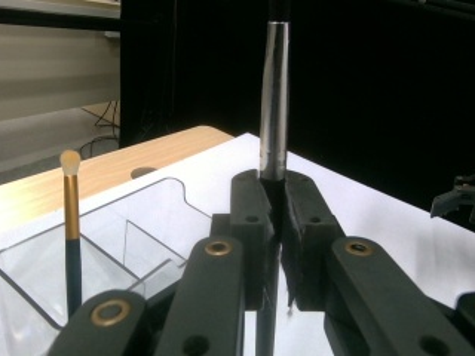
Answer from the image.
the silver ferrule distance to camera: 3.6 inches.
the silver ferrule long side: 1.7 inches.
